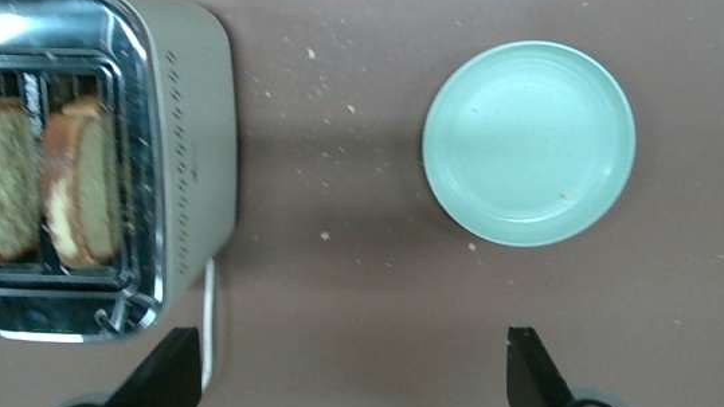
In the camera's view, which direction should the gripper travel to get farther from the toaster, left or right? right
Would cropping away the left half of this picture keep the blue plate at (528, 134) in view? yes
